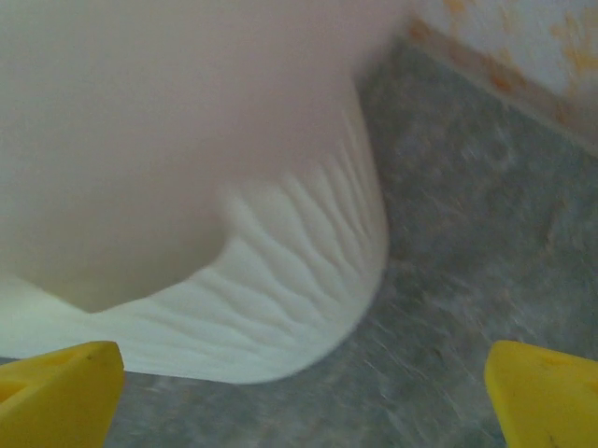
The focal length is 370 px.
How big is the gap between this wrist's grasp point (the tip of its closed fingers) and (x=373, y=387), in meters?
0.16

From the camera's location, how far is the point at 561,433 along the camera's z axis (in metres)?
0.07

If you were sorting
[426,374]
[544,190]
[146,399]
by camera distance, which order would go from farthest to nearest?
[146,399] > [544,190] > [426,374]

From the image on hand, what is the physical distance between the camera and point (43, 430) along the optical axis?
0.07 metres

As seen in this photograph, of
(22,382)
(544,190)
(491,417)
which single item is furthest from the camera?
(544,190)

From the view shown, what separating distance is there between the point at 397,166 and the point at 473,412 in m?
0.19

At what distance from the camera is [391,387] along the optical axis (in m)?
0.23

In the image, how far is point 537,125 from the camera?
0.28 metres

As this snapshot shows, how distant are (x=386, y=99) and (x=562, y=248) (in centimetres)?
20.0

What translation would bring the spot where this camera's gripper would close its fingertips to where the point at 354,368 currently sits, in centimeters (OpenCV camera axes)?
(3.4, 6.2, 14.8)

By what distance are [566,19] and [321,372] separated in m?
0.31

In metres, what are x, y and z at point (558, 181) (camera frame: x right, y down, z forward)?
(0.177, -0.027, 0.251)

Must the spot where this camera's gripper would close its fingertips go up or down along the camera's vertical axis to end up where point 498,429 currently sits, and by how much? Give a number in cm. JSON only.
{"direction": "down", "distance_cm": 7.9}

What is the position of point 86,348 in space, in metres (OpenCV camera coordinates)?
(-0.050, 0.030, 0.084)

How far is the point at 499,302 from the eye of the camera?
0.23m

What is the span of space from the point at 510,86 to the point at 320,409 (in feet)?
1.11

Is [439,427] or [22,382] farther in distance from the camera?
[439,427]

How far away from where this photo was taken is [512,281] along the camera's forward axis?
0.23 m

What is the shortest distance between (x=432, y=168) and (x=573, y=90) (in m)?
0.13

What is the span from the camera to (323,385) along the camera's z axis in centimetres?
24.3

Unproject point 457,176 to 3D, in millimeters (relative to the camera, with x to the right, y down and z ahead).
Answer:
(120, -34, 282)

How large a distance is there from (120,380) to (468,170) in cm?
26.9

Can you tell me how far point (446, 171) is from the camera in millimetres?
288

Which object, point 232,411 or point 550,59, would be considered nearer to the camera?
point 232,411

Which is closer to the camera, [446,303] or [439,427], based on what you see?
[439,427]

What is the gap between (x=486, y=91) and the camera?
312 millimetres

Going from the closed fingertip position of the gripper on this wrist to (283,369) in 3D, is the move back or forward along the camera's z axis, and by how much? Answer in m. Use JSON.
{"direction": "forward", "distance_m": 0.148}
